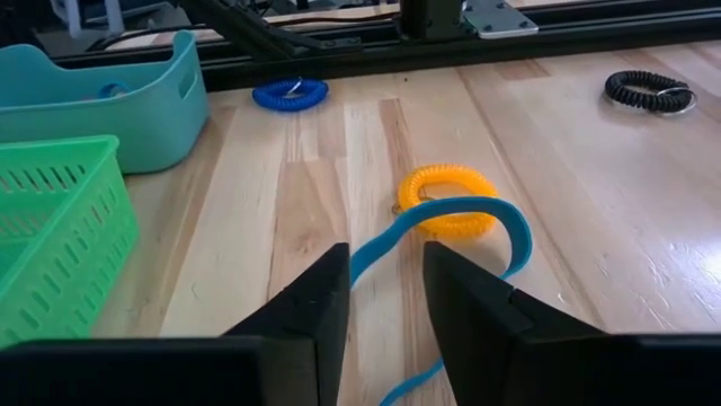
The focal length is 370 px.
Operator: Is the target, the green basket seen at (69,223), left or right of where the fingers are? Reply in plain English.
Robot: Should be left.
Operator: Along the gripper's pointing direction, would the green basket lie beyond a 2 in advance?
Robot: no
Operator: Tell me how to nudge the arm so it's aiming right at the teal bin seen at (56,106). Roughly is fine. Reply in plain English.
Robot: Jog 7 in left and 1 in up.
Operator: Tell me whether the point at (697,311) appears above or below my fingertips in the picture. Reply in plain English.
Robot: In the picture, the point at (697,311) is below the fingertips.
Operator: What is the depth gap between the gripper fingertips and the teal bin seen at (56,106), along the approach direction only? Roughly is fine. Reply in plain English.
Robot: About 4 in, forward only.
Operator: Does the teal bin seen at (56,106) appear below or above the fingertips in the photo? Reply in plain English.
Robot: The teal bin seen at (56,106) appears above the fingertips in the photo.
